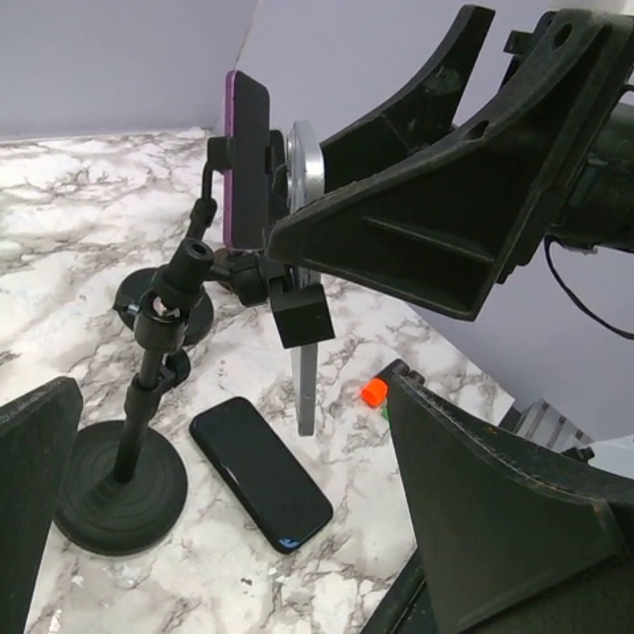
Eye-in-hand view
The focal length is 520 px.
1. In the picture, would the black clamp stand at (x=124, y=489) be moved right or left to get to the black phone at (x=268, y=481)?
right
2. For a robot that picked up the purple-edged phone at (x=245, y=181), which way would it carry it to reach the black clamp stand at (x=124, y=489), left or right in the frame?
left
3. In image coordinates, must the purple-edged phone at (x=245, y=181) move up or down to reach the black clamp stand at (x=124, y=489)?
down
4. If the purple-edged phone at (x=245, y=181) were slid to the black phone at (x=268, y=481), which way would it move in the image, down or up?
down
